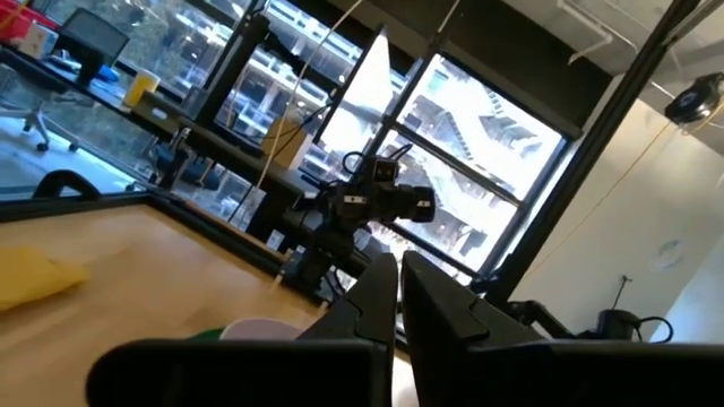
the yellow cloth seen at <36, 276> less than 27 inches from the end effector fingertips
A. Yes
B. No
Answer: A
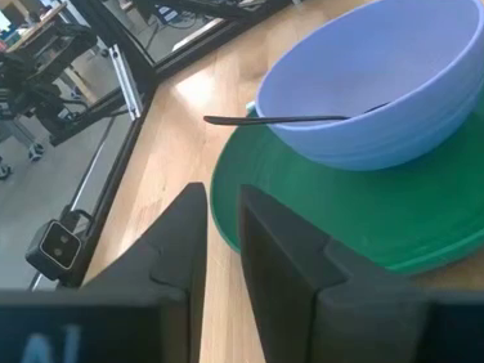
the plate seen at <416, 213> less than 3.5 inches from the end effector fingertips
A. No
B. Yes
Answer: A
